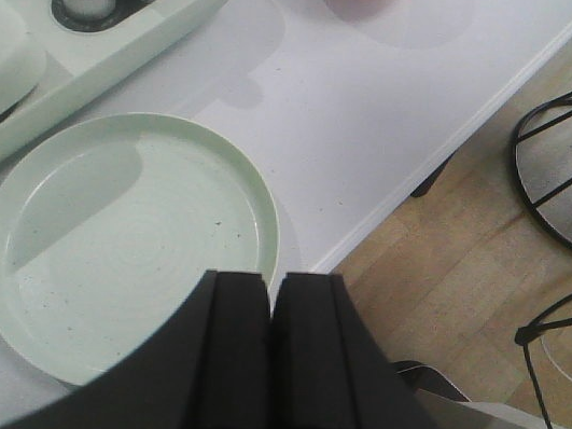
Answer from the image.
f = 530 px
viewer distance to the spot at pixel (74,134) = 0.357 m
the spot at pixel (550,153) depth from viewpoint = 1.449 m
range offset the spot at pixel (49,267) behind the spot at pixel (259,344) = 0.243 m
